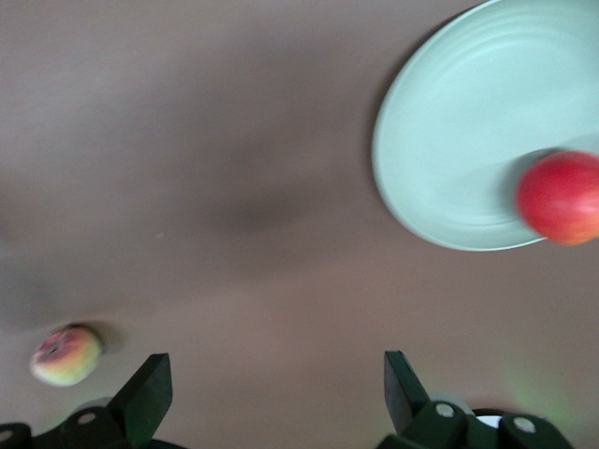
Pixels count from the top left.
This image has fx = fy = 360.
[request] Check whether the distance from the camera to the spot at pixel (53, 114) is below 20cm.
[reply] no
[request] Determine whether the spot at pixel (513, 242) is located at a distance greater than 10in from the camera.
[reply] yes
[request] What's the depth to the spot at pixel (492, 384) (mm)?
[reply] 513
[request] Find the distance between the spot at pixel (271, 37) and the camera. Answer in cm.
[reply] 29.8
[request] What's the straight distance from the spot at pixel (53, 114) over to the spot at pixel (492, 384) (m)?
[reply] 0.636
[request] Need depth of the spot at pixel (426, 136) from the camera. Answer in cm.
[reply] 32.3
